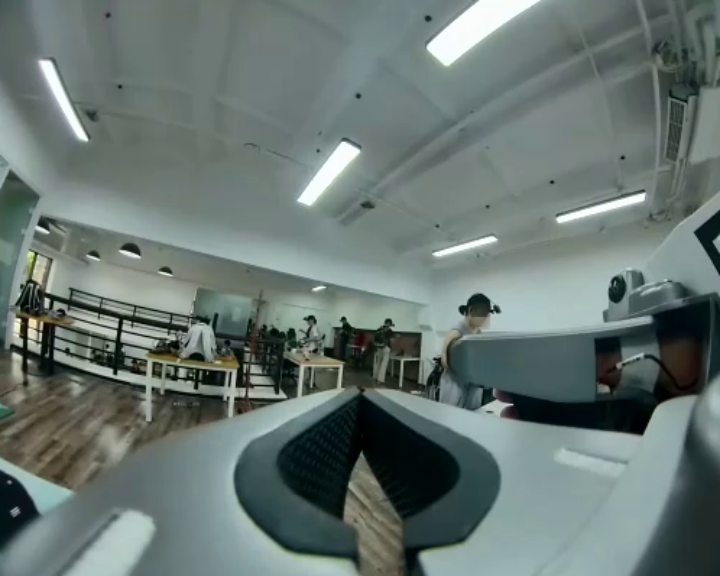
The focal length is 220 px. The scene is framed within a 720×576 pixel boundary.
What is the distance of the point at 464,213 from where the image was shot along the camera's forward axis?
3.47 m

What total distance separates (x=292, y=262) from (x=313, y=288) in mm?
2409

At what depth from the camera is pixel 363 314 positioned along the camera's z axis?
6833 mm

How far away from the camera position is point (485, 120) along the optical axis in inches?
72.00

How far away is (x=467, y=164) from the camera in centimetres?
246.7

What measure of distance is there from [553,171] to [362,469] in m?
4.12

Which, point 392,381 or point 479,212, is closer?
point 479,212

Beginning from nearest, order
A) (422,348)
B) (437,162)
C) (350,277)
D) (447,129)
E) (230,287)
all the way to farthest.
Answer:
(447,129) < (437,162) < (350,277) < (422,348) < (230,287)

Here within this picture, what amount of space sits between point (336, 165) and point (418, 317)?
457.4 cm

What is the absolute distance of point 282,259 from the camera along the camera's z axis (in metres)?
3.61

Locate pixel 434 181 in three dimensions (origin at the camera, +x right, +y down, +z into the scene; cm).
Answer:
(108.8, -156.0, 291.3)

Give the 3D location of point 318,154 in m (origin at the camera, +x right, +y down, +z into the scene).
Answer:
(-0.579, -1.867, 2.738)

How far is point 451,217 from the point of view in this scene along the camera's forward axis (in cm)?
366.0

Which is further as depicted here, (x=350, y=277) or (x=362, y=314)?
(x=362, y=314)

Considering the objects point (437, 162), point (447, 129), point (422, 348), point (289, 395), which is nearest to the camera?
point (447, 129)

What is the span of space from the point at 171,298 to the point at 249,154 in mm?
5560

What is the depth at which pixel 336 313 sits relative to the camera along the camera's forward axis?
6.21m

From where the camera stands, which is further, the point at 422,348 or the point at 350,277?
the point at 422,348

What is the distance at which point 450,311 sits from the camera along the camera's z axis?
196.18 inches

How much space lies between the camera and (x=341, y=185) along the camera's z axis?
10.919 ft

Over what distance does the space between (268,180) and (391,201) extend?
211.9cm

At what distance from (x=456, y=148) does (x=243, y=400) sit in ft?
14.39

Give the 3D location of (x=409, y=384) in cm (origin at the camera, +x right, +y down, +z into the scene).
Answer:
(127.1, 247.3, 526.7)
